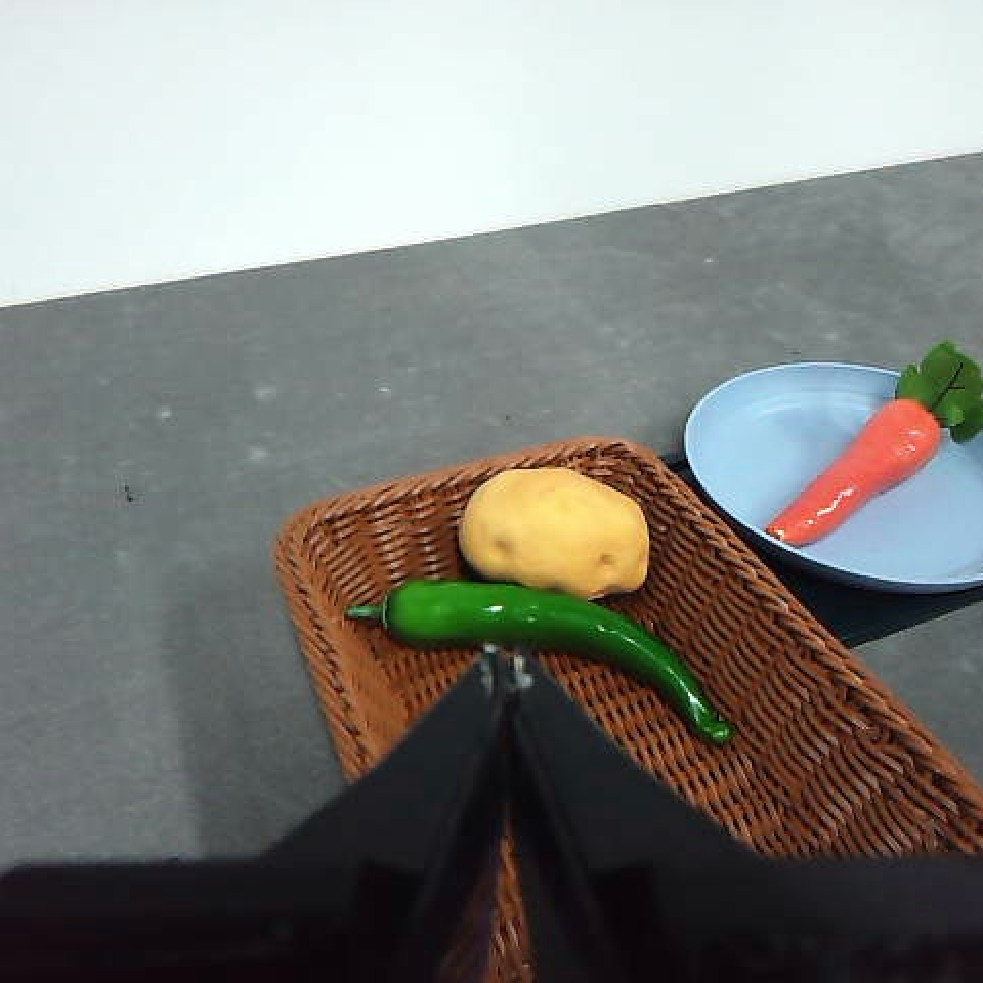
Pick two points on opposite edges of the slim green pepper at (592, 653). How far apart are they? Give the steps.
Physical span ≈ 14.3 cm
Opposite edges: (396, 589), (702, 689)
Apparent span = √((702 - 396)² + (689 - 589)²) = 322 px
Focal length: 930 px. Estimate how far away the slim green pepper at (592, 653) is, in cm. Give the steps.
Depth = focal length · physical span / apparent span = 930 · 14.3 / 322 = 41.3 cm
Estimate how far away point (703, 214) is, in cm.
86.9
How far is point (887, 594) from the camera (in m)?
0.468
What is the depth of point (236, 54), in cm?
69.0
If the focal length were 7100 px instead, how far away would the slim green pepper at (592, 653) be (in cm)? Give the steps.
Depth = focal length · physical span / apparent span = 7100 · 14.3 / 322 = 315.3 cm
